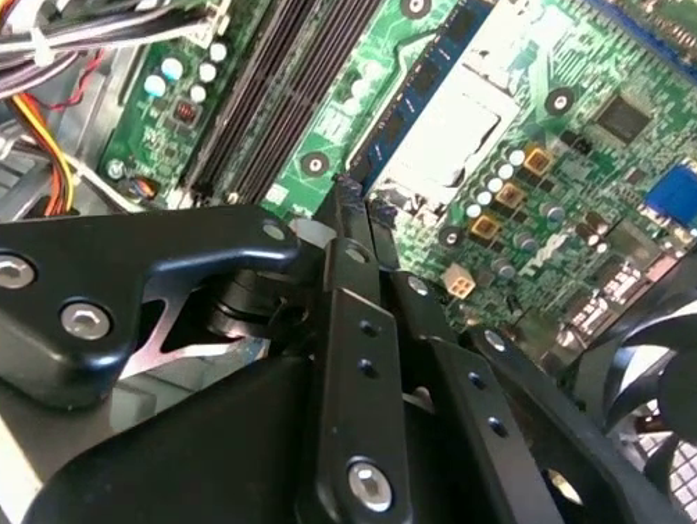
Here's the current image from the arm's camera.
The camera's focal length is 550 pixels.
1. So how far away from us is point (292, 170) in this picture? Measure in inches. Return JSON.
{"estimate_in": 9.3}
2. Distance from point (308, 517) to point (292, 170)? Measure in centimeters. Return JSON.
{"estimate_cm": 19.0}
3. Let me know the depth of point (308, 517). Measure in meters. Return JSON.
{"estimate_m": 0.061}
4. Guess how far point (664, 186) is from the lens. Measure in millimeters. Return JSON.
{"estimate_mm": 257}
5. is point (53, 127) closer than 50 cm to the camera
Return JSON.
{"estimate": true}
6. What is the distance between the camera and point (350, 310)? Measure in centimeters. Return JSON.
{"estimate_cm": 9.5}
